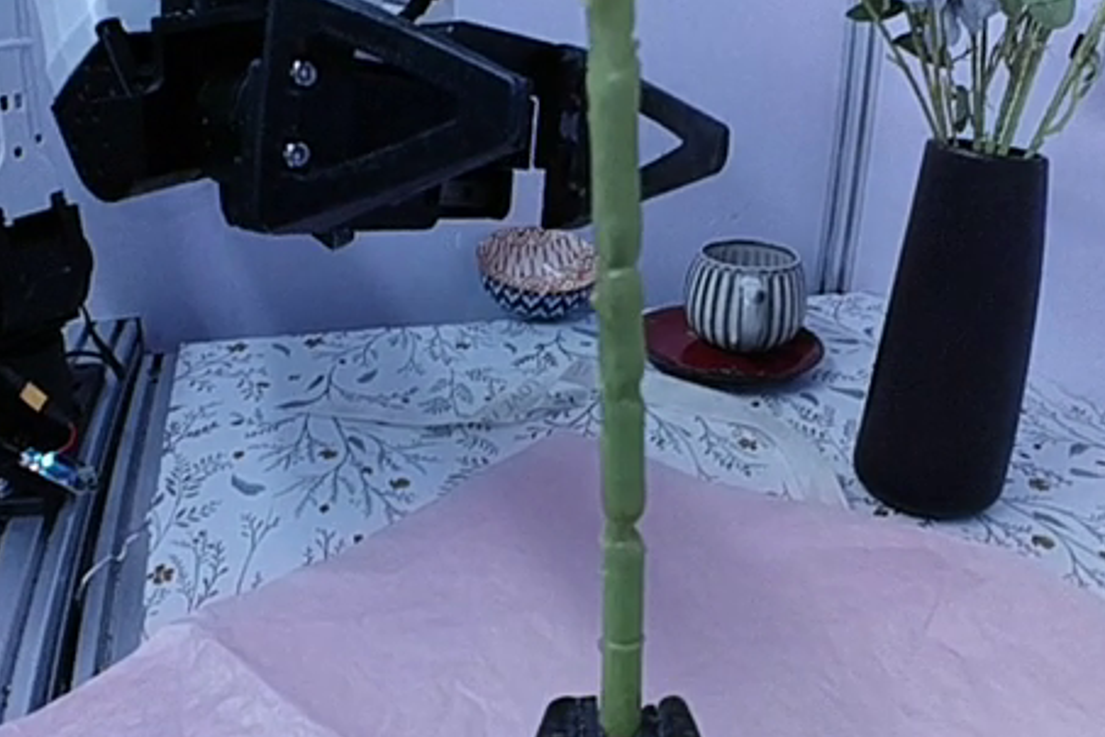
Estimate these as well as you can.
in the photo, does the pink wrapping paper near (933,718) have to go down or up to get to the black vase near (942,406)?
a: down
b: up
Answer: b
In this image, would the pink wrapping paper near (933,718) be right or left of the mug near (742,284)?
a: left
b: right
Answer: b
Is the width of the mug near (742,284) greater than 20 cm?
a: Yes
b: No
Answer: b
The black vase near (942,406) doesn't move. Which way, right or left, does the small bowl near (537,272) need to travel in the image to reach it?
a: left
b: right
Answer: b
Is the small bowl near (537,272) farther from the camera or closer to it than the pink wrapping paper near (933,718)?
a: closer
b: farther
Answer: b
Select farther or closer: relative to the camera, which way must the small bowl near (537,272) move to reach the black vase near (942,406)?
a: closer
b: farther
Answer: a
